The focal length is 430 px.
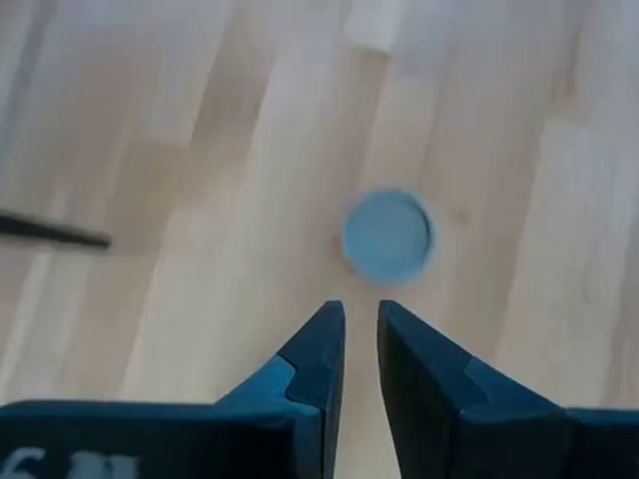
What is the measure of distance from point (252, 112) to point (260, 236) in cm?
10.3

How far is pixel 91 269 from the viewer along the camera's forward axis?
33.8 centimetres

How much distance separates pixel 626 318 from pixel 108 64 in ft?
1.57

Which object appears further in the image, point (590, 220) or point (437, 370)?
point (590, 220)

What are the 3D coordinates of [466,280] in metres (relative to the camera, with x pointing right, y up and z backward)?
(0.120, -0.033, -0.352)

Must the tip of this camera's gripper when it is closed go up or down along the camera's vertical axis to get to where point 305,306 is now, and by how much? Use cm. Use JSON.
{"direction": "down", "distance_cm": 3.3}

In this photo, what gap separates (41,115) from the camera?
347 millimetres

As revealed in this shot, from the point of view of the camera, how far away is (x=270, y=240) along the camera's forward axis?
1.139 ft

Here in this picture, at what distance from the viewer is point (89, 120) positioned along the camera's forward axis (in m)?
0.35

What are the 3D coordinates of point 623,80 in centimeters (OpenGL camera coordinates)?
(26.6, 13.9, -37.6)

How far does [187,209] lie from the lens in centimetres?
34.6

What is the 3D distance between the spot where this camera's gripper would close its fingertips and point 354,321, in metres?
0.24

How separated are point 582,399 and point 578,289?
0.294 feet

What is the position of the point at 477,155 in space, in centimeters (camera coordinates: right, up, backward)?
(13.2, 7.1, -36.2)

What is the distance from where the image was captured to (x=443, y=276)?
351 mm

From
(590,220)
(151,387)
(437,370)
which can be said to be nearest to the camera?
(437,370)

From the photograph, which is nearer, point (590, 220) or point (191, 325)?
point (191, 325)

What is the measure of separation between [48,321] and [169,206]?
0.13 m

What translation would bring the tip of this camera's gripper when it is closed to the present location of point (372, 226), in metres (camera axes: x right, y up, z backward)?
(0.027, 0.029, -0.190)

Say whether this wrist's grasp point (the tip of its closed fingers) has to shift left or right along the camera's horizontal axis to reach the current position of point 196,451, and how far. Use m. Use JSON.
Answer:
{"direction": "left", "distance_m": 0.020}

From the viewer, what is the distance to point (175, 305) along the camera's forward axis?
0.34 m

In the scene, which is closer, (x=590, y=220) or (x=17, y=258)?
(x=17, y=258)

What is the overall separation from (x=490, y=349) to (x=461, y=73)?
23.2cm

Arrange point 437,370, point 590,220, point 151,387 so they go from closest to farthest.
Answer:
point 437,370 → point 151,387 → point 590,220

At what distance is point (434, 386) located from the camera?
0.07 m

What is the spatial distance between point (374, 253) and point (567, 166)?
199mm

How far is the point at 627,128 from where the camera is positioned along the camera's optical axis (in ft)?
1.22
